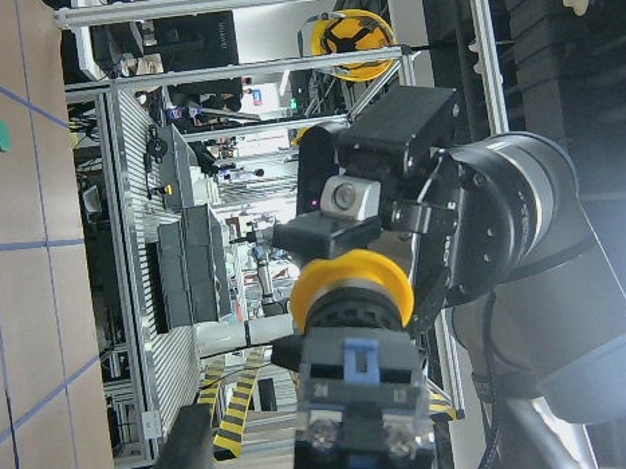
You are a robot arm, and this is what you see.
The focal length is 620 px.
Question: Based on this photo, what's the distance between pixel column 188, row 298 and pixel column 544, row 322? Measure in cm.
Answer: About 172.6 cm.

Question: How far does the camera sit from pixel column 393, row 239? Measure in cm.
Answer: I'd say 24.3 cm.

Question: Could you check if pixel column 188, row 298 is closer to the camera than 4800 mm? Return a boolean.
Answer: true

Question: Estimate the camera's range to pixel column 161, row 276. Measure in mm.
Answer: 2022 mm, roughly.

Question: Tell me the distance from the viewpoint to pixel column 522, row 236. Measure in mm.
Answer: It's roughly 286 mm from the lens.

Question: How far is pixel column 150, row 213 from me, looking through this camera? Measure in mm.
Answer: It's about 2152 mm away.

